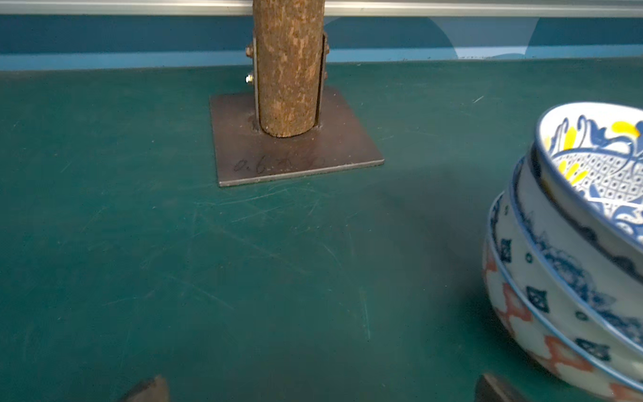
Q1. What's the distance between the point at (261, 21) and the point at (125, 361)? Measure in cm.
A1. Roughly 21 centimetres.

Q2. Hey, which is nearer the camera, the point at (623, 133) or the point at (261, 21)?
A2. The point at (623, 133).

Q3. Need the farther of the point at (377, 41) and the point at (157, 313) from the camera.
A3. The point at (377, 41).

Q4. What distance is the point at (184, 303) from the camera at? Measure in cm.
A4. Roughly 18 centimetres.

Q5. How much extra depth does the point at (81, 259) have over the point at (125, 361)? Measure in cm.
A5. Roughly 4 centimetres.

Q6. Work out how far the point at (81, 259) is from the point at (623, 133). Measure in cm.
A6. Roughly 30 centimetres.

Q7. Checking: how far is the point at (184, 303) from the point at (377, 41)? Measure in cm.
A7. Roughly 38 centimetres.

